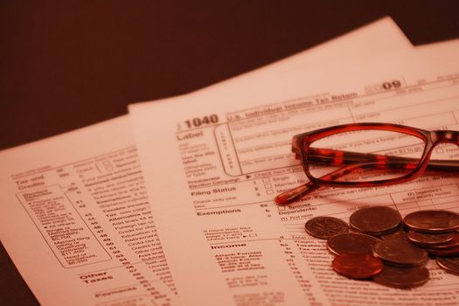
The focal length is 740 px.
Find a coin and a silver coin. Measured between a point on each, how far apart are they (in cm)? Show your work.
Coin: pixel (402, 276), depth ≈ 27.6 cm
Silver coin: pixel (400, 253), depth ≈ 28.4 cm
Difference across the image ≈ 0.8 cm
Depth difference = 28.4 − 27.6 = 0.8 cm
Distance = √(difference across the image² + depth difference²) = √(0.8² + 0.8²) = 1.1 cm
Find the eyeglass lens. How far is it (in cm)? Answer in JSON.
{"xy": [364, 156], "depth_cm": 33.8}
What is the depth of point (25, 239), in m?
0.326
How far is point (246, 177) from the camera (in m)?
0.339
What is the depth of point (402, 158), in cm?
33.2
